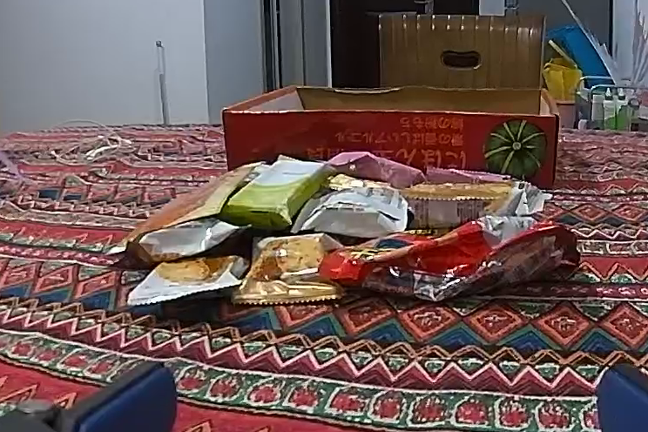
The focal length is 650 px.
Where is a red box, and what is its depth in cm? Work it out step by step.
Location: (501, 131)
Opposite edges: (223, 117), (557, 139)
Span in the image = √((557 − 223)² + (139 − 117)²) = 335 px
Physical span ≈ 32.3 cm
Depth = focal length × physical span ÷ span in the image = 650 × 32.3 ÷ 335 = 62.7 cm
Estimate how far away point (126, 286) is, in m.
0.38
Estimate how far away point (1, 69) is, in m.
3.19
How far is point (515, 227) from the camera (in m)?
0.36
